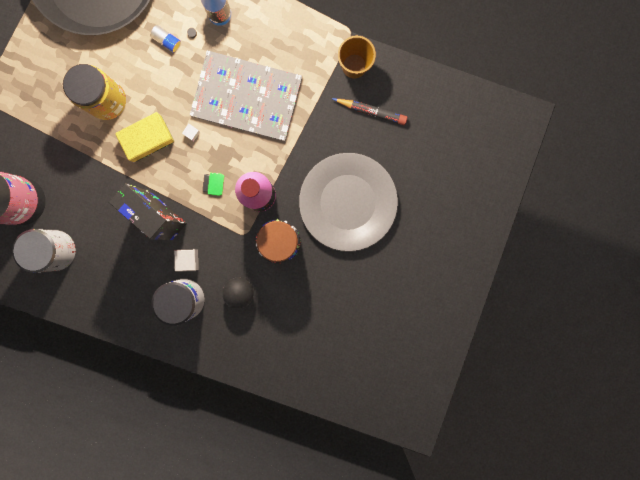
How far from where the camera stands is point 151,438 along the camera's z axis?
116.0 centimetres

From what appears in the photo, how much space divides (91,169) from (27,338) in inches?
15.24

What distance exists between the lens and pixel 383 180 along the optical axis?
1354mm

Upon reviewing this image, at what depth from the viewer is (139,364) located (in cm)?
160.4

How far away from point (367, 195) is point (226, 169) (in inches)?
10.38

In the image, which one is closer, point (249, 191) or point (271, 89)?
point (249, 191)

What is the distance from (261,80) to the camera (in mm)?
1357

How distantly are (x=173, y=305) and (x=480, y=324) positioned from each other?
1062 millimetres

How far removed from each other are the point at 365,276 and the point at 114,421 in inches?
19.77

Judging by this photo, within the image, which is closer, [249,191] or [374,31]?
[249,191]

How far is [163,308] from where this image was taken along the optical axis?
1256 millimetres

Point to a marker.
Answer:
[373,111]

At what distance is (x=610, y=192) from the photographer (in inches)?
80.94

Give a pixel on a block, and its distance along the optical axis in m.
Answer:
(186, 260), 1.330 m

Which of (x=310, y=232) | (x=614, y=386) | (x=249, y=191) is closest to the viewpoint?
(x=249, y=191)

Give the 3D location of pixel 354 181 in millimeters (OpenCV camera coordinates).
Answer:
(63, -107, 1364)

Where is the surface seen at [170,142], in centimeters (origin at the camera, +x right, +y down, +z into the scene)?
(-27.2, -17.8, 135.2)

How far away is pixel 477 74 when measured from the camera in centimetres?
205.9

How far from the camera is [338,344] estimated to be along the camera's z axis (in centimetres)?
136.6
